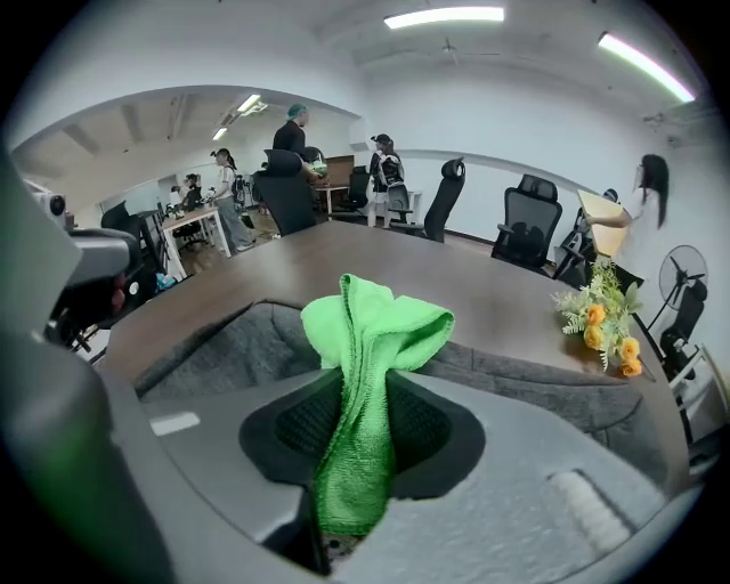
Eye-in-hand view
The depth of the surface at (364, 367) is 8.8 cm.
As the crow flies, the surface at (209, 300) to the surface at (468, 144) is 343.0 cm.
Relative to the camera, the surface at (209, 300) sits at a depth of 26.2 cm.
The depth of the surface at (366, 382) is 8.7 cm.
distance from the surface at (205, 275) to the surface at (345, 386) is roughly 46.5 cm
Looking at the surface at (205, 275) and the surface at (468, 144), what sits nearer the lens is the surface at (205, 275).
